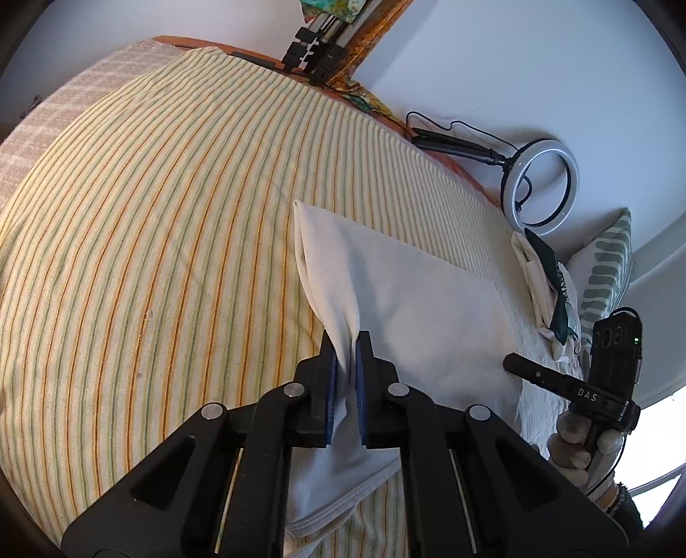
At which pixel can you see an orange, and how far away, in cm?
There isn't an orange in this view.
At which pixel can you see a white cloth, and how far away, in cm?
412,301, 16.7 cm
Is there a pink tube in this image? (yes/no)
No.
